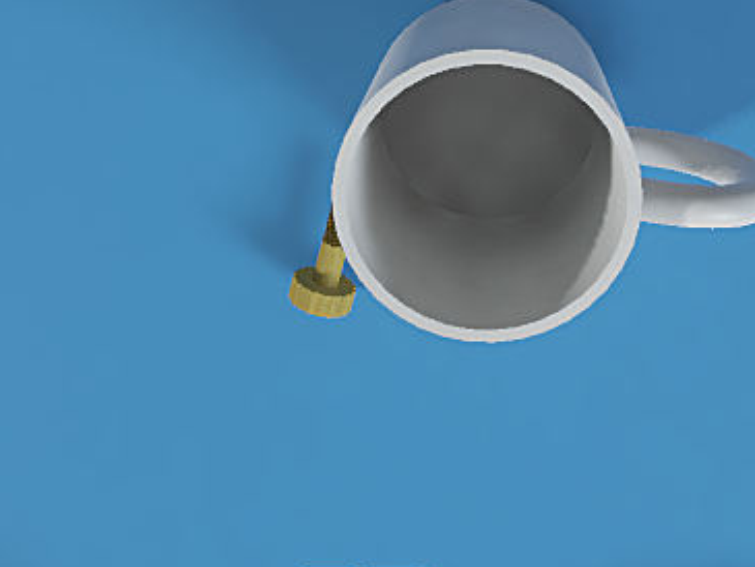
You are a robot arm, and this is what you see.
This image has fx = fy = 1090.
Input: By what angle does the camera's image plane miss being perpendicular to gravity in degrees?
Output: 24°
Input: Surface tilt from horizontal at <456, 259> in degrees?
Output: 90°
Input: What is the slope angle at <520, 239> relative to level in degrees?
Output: 90°
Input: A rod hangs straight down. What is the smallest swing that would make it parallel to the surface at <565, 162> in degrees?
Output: 89°
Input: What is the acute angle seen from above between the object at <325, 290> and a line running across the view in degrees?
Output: 75°
